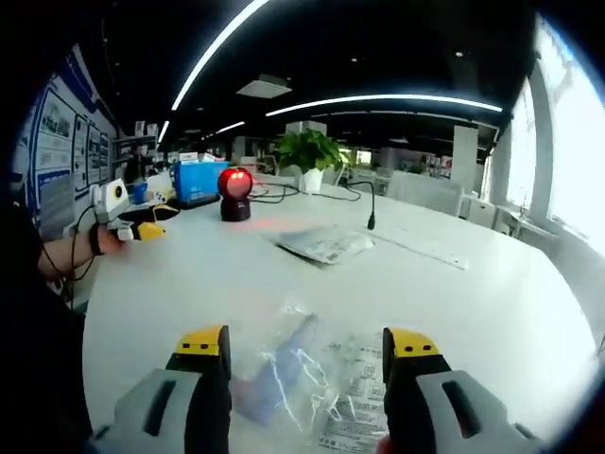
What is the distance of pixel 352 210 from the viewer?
0.677 m

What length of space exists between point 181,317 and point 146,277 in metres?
0.125

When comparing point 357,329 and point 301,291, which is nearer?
point 357,329

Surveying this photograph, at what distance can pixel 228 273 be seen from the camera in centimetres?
27.0

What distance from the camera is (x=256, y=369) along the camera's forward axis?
13.6cm

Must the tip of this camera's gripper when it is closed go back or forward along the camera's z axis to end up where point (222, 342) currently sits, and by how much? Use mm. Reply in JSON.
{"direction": "back", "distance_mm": 45}

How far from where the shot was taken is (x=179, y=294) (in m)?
0.209

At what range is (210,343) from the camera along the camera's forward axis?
0.247ft

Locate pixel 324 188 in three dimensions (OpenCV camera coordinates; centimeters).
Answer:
(5.6, -24.6, 109.0)

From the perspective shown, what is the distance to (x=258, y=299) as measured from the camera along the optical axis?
0.227 meters

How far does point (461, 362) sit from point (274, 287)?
24.8 centimetres

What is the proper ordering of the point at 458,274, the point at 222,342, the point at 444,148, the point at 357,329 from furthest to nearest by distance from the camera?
the point at 444,148 → the point at 458,274 → the point at 357,329 → the point at 222,342

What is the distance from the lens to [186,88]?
8.785ft

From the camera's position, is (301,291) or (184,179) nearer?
(301,291)

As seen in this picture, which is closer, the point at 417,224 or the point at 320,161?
the point at 417,224

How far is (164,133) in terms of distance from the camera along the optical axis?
178.63 inches

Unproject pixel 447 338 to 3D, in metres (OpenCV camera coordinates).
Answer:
(0.152, 0.120, 0.169)

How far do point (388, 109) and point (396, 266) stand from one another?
202.12 inches

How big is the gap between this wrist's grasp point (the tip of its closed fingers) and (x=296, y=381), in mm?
70

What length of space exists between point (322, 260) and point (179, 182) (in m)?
0.656

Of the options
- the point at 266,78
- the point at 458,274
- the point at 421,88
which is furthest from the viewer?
the point at 266,78

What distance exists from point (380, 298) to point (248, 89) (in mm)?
4595

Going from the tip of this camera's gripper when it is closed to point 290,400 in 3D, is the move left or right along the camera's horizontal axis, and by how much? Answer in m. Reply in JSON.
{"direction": "left", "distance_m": 0.029}

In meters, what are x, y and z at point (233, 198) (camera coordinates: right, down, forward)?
(-0.200, -0.087, 0.465)

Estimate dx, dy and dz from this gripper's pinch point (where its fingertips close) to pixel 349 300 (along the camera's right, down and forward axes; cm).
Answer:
(3.2, 2.9, 11.2)

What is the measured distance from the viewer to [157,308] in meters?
0.175
